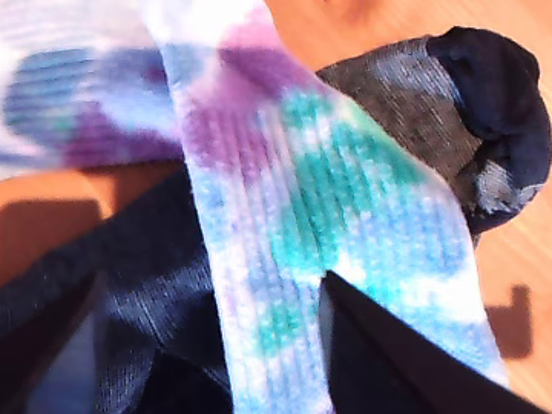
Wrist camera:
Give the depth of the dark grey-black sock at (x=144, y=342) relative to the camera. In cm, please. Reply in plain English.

The dark grey-black sock at (x=144, y=342) sits 19.0 cm from the camera.

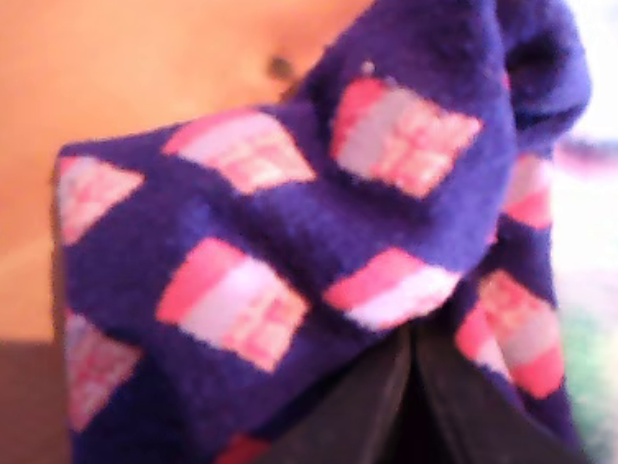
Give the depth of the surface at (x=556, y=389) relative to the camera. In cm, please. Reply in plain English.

The surface at (x=556, y=389) sits 11.9 cm from the camera.

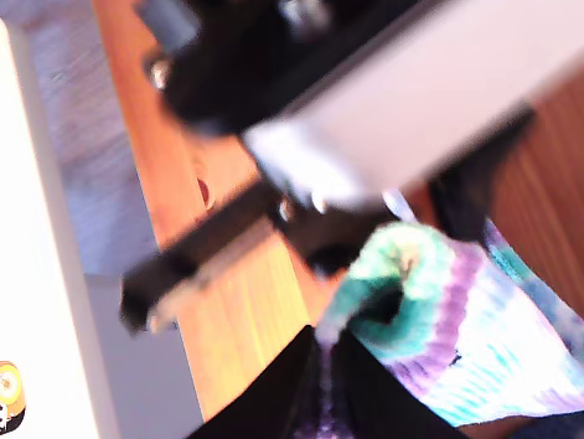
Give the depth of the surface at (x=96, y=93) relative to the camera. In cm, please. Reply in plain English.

The surface at (x=96, y=93) sits 136.5 cm from the camera.

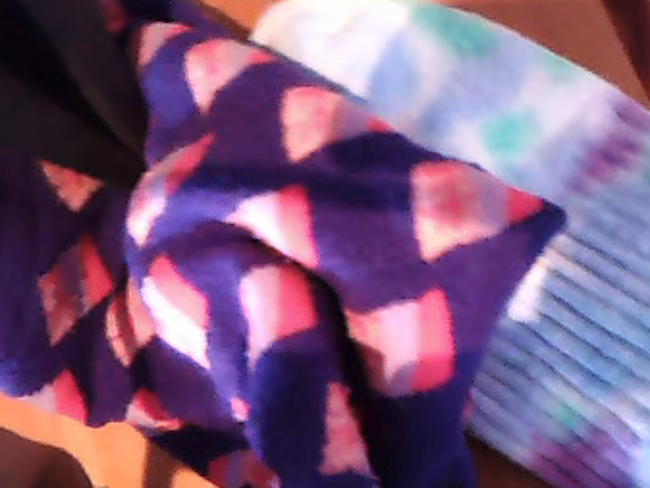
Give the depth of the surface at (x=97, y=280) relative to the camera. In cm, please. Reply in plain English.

The surface at (x=97, y=280) sits 19.3 cm from the camera.

